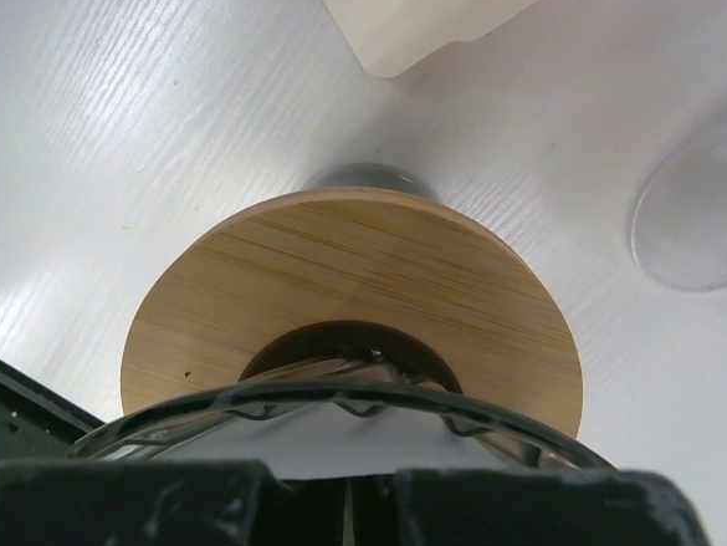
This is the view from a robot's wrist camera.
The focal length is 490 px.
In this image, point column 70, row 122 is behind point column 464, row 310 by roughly 12.7 centimeters.
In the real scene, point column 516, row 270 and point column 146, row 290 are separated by 22.9 centimeters, point to point.
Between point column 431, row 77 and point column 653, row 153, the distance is 11.3 centimeters.
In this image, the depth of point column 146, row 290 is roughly 27.5 centimeters.
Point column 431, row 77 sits 22.5 centimeters from the camera.
